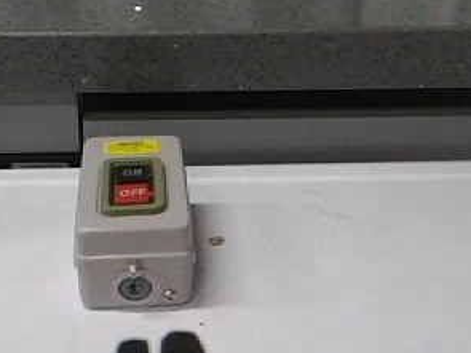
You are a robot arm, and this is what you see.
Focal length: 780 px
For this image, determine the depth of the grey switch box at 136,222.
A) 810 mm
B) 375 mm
B)
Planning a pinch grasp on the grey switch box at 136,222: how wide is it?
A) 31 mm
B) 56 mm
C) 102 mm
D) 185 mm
B)
